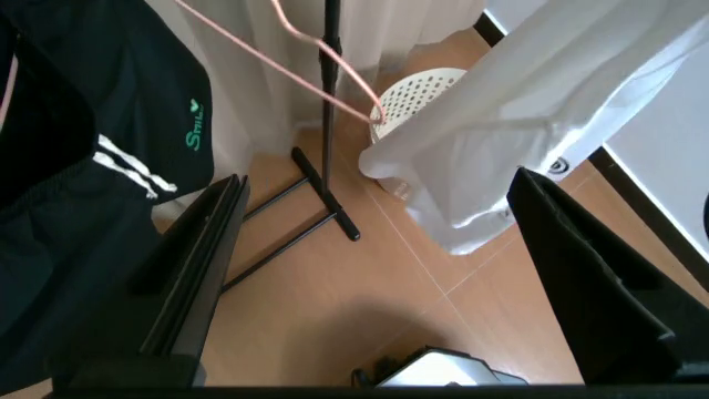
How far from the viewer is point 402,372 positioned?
0.947m

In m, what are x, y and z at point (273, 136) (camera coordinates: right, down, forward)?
(-0.271, -0.215, 1.240)

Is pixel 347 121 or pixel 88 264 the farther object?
pixel 347 121

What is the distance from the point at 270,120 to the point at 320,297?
23.92 inches

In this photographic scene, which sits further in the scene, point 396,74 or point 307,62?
point 396,74

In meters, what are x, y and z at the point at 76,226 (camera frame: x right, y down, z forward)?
(-0.268, 0.026, 0.350)

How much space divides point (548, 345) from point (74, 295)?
1.342m

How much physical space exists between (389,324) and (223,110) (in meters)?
0.849

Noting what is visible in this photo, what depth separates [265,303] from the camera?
1222mm

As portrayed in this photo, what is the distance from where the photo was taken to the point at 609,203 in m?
1.405

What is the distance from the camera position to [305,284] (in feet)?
4.090

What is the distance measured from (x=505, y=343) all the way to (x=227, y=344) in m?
0.926

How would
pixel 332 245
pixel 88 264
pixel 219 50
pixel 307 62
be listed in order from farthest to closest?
pixel 332 245 → pixel 307 62 → pixel 219 50 → pixel 88 264

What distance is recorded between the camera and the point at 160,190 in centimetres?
51.1

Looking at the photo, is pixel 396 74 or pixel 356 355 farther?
pixel 396 74

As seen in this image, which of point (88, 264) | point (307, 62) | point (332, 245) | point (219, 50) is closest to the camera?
point (88, 264)

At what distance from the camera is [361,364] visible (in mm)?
1182

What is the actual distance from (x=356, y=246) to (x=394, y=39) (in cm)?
73.1

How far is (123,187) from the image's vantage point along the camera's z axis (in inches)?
16.41

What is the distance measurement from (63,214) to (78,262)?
0.064 metres

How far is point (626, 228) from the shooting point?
1.373m

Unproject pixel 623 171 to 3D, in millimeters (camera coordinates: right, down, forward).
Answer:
(1014, -107, 1353)

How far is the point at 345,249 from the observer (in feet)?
4.234
